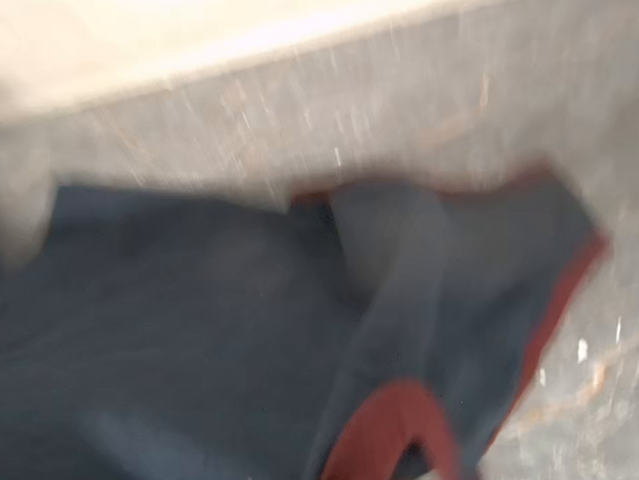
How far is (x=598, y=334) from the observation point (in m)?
0.388

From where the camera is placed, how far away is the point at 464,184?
46.7cm

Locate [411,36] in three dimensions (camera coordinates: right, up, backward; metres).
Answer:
(0.106, 0.220, -0.555)

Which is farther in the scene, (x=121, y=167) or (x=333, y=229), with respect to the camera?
(x=121, y=167)

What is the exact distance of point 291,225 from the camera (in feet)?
1.500

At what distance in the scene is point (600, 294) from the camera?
40.1 centimetres

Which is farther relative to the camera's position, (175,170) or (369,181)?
(175,170)

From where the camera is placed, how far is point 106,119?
0.609 metres

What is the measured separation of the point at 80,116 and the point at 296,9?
317mm

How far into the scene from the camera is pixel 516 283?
378mm

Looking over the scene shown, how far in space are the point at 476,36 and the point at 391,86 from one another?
0.354 feet

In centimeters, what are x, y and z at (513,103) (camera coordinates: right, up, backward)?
(20.1, 13.1, -49.2)

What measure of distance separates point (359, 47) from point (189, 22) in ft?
0.686

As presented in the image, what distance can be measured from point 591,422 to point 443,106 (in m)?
0.319

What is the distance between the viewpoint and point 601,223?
16.72 inches

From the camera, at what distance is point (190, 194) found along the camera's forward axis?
51.5 centimetres

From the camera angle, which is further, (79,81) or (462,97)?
(79,81)
